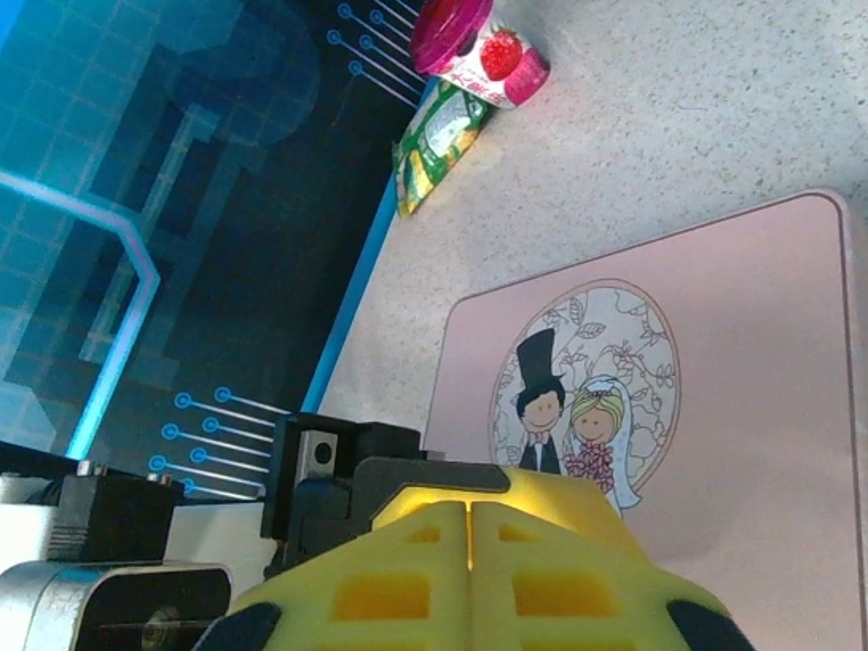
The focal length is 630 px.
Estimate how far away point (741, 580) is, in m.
0.207
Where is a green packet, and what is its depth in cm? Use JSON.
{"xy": [448, 123], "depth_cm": 64.3}
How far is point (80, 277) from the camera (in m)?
0.636
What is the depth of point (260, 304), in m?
0.740
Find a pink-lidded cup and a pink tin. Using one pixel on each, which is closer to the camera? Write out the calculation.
Pink-lidded cup: pixel (462, 43), depth ≈ 53.2 cm
Pink tin: pixel (763, 444), depth ≈ 21.9 cm
Comparison: 21.9 < 53.2
Closer to the camera: pink tin
